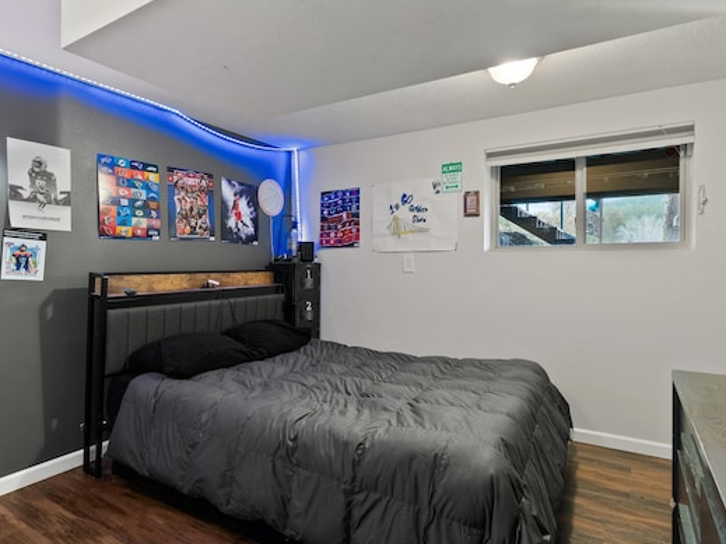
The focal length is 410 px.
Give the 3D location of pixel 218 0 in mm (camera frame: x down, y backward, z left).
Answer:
(-921, -1354, 491)

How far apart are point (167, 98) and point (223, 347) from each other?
5.92ft

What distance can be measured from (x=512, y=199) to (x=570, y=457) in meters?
1.96

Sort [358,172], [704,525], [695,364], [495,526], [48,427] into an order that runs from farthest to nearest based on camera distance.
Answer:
1. [358,172]
2. [695,364]
3. [48,427]
4. [495,526]
5. [704,525]

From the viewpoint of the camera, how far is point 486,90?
2832 mm

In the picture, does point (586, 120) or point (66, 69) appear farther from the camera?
point (586, 120)

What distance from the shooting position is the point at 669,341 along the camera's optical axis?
2908mm

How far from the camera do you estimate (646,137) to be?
2.98 metres

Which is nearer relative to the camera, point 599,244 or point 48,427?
point 48,427

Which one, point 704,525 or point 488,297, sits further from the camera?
point 488,297

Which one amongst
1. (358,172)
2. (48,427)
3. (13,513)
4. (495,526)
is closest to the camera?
(495,526)

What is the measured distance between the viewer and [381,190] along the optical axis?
3856 millimetres

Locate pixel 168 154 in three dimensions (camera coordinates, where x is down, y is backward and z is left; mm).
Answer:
(-906, -3064, 1501)

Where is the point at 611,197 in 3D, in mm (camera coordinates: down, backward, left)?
(-552, -3187, -1830)

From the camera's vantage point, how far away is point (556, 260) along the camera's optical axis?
3.21 meters

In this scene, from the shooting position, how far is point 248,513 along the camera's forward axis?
1842 millimetres

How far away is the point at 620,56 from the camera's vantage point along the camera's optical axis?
7.96 feet

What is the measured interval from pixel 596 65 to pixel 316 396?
250 cm

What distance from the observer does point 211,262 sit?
11.3 feet

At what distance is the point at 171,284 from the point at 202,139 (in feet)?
4.14

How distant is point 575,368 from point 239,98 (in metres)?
2.93

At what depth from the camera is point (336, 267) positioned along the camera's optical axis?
4.09m

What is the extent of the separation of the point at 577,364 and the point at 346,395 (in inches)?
74.6
